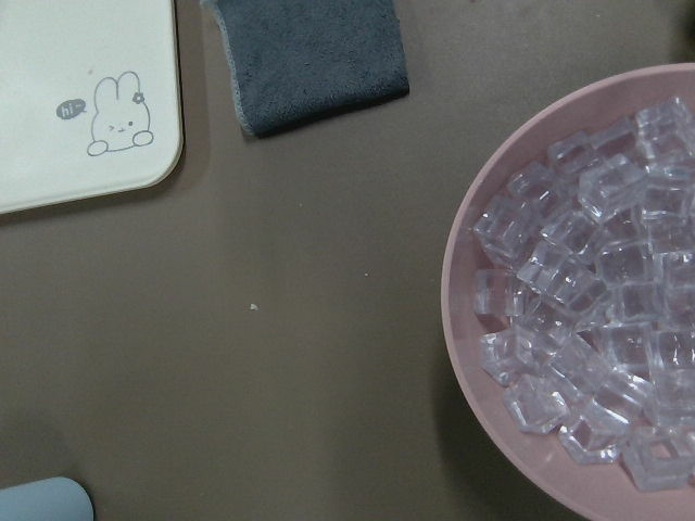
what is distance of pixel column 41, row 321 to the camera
approx. 40.1 centimetres
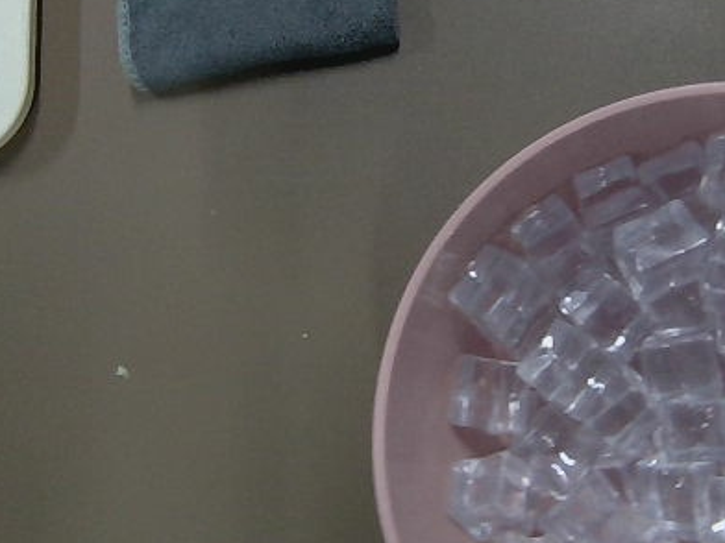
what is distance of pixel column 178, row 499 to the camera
approx. 37.3 centimetres
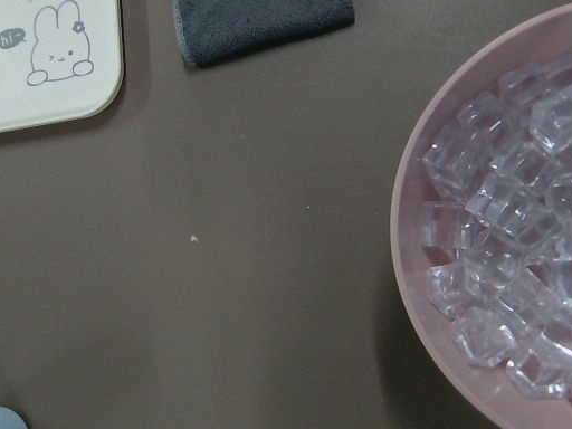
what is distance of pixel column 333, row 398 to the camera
approx. 33.6 centimetres
